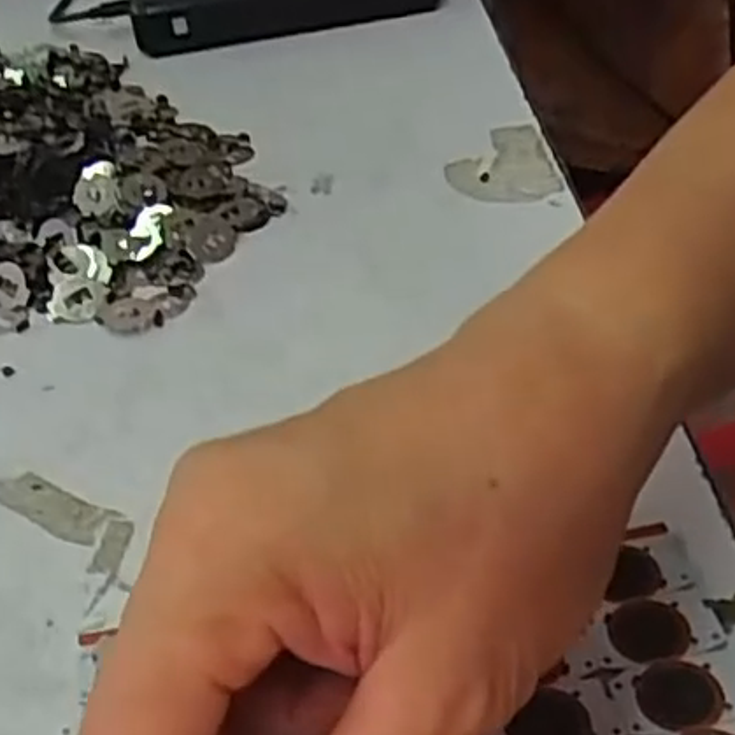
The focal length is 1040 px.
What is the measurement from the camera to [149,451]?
308 millimetres

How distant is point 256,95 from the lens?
55.2 cm

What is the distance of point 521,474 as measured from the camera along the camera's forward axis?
17.0cm

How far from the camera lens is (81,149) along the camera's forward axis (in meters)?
0.423

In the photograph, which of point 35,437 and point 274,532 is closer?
point 274,532

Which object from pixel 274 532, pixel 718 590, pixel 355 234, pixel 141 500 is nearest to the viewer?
pixel 274 532

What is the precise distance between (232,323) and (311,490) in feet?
0.654

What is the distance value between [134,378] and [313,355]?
59 mm

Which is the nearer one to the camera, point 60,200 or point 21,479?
point 21,479

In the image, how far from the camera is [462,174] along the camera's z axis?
1.381ft

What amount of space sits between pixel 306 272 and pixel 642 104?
600 millimetres

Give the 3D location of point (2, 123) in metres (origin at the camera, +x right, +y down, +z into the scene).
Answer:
(-0.147, -0.097, 0.429)

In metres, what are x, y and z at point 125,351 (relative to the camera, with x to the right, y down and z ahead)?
(-0.081, -0.005, 0.346)

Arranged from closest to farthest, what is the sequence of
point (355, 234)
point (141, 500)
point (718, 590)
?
point (718, 590) < point (141, 500) < point (355, 234)

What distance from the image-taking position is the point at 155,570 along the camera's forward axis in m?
0.164

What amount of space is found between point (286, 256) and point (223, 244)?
0.93 inches

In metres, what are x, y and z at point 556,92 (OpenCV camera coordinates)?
(0.151, -0.218, 0.872)

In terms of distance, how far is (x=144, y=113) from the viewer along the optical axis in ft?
1.480

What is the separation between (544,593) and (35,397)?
0.704 ft

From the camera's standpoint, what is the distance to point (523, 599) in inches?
6.61

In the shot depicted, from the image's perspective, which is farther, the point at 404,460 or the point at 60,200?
the point at 60,200

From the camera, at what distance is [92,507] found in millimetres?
291
